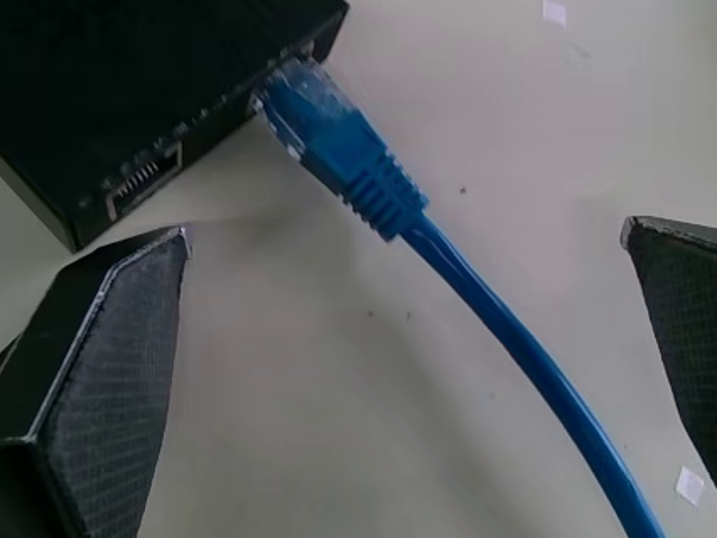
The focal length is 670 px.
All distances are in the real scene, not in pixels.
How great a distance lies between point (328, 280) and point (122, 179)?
0.04 metres

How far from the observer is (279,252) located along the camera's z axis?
0.369 feet

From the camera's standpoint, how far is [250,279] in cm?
11.0

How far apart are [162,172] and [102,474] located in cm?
5.1

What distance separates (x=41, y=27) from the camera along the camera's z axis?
93mm

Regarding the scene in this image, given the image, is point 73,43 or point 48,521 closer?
point 48,521

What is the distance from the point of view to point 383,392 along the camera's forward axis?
0.11m

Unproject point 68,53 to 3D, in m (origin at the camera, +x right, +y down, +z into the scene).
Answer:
(-0.042, -0.031, 0.093)

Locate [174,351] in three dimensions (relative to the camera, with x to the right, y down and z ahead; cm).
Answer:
(-2.7, 1.2, 9.9)

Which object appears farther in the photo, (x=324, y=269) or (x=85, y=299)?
(x=324, y=269)

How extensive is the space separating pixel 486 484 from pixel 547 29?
0.308 ft

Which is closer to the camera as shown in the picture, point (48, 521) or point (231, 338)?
point (48, 521)

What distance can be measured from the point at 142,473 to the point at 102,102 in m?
0.05

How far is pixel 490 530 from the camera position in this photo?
0.356ft

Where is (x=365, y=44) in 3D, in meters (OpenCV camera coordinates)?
(0.001, -0.044, 0.127)

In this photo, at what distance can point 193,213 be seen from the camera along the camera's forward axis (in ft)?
0.36

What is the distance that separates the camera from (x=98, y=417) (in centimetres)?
6.7

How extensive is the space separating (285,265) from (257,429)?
27 millimetres

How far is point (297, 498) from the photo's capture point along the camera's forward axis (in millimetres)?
102

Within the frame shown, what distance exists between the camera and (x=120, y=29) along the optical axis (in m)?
0.10
